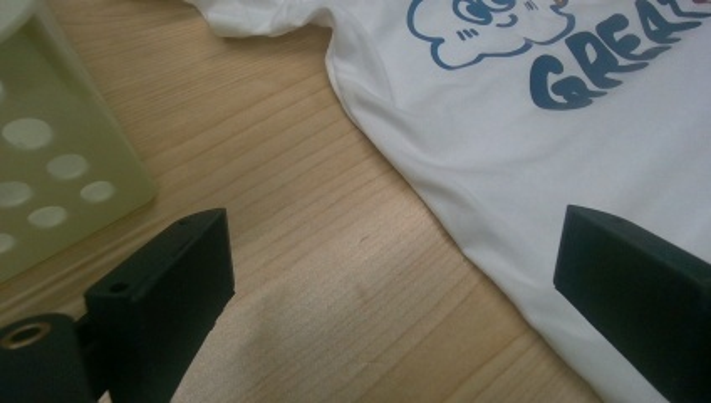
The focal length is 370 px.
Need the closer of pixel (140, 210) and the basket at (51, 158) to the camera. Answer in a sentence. The closer one is the basket at (51, 158).
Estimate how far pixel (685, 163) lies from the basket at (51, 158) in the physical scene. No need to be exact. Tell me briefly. Straight line: 25 cm.
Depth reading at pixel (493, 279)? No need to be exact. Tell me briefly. Looks like 14 cm.
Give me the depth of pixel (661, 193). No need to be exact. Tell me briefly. About 16 cm.
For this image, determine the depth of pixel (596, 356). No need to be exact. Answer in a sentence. The depth is 13 cm.
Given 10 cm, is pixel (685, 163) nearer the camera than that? No.
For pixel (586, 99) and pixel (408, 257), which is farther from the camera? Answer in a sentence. Pixel (586, 99) is the farther one.
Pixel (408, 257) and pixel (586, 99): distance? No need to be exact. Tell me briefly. Looks like 13 cm.
